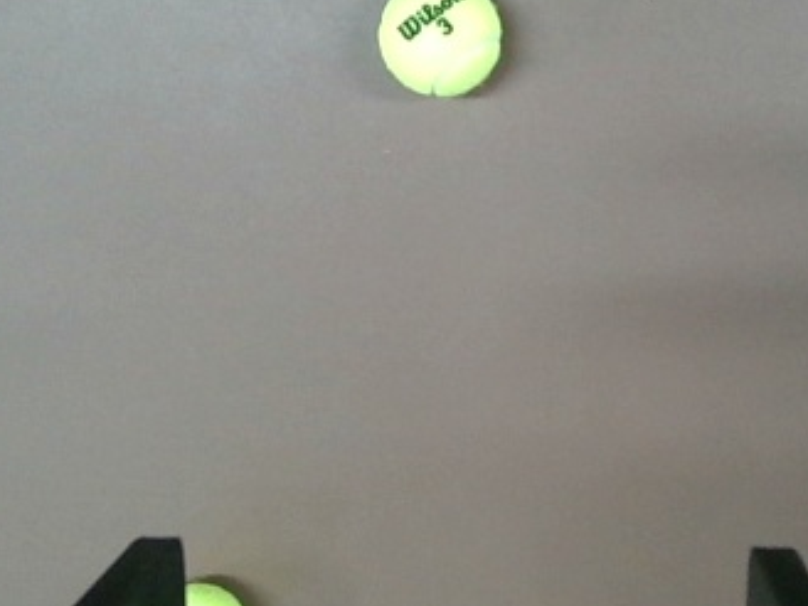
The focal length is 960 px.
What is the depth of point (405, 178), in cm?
59.4
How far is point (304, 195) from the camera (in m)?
0.597
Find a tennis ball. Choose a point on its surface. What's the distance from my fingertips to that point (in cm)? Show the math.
Where the fingertips would meet: at (467, 600), depth ≈ 16.4 cm
Tennis ball: at (439, 30), depth ≈ 51.4 cm
Forward = object depth - fingertip depth = 51.4 - 16.4 = 35.0 cm
Right of the fingertips ≈ -3.7 cm
Down from the fingertips ≈ -17.5 cm
Distance = √(forward² + right² + down²) = √(35.0² + (-3.7)² + (-17.5)²) = 39.3 cm
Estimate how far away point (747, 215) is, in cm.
59.4
